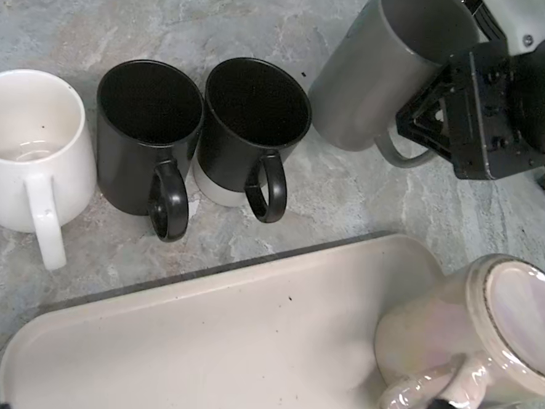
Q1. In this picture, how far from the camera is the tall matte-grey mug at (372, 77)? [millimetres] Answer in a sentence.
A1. The tall matte-grey mug at (372, 77) appears at a camera distance of 294 mm.

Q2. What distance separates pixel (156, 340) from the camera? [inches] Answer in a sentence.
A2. Relative to the camera, pixel (156, 340) sits at a depth of 12.1 in.

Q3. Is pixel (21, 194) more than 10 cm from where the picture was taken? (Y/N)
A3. Y.

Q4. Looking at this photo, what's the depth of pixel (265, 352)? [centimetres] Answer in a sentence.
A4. Measured from the camera, pixel (265, 352) is 33.4 cm away.

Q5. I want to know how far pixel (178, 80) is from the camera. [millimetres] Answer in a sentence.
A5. Measured from the camera, pixel (178, 80) is 322 mm away.

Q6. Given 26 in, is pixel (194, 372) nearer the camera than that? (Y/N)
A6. Y.

